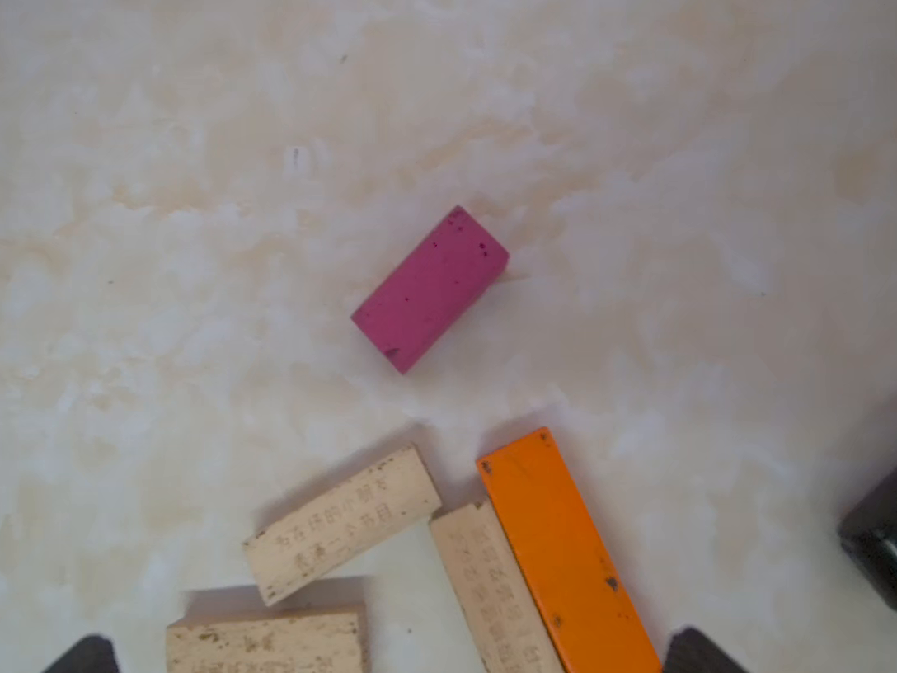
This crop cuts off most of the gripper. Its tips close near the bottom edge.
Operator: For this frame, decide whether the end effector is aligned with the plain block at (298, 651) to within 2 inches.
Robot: no
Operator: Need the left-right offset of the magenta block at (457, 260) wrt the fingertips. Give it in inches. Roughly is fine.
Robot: right: 1 inch
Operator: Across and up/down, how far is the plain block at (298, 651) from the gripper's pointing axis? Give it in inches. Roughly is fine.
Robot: left: 1 inch and down: 4 inches
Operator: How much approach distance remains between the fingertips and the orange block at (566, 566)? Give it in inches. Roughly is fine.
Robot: 3 inches
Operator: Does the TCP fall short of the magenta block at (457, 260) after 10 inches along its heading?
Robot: no
